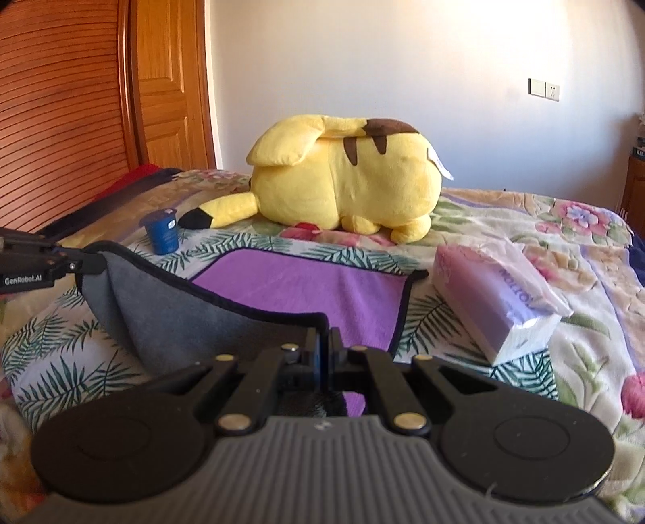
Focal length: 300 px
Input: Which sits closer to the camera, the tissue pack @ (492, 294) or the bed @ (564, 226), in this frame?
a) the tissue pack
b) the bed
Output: a) the tissue pack
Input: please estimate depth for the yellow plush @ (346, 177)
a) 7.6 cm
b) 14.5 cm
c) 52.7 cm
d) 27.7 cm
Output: c) 52.7 cm
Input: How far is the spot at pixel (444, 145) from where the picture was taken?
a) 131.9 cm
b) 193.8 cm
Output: a) 131.9 cm
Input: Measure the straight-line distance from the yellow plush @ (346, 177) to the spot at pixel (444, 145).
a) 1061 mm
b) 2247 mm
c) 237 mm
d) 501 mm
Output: a) 1061 mm
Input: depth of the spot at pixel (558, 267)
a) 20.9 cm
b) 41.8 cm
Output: b) 41.8 cm
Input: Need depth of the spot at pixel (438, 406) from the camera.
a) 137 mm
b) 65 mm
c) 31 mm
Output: b) 65 mm
